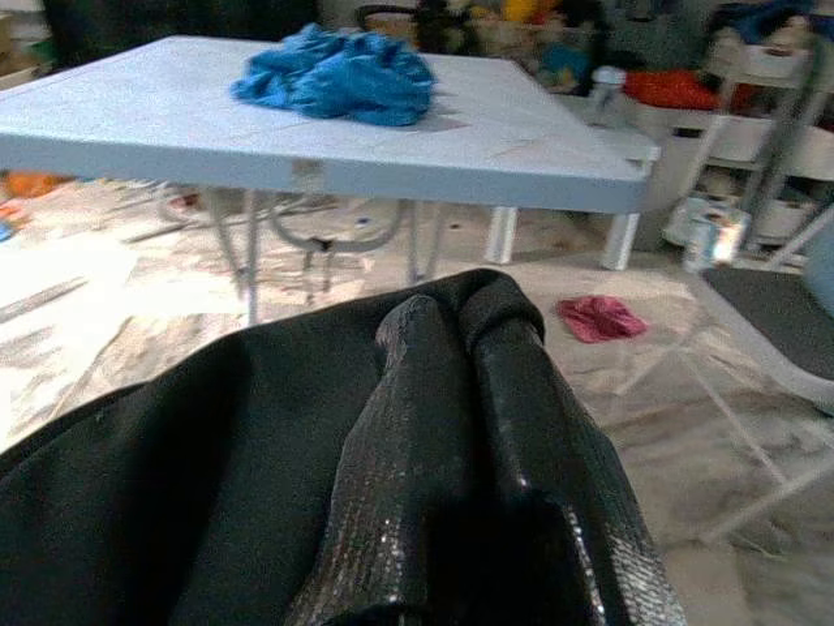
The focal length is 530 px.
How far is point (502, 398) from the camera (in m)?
0.065
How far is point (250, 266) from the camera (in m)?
1.016
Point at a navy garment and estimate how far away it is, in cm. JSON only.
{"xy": [362, 77], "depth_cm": 63.1}
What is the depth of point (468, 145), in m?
0.622
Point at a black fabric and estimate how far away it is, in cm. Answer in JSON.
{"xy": [762, 307], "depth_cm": 97.4}
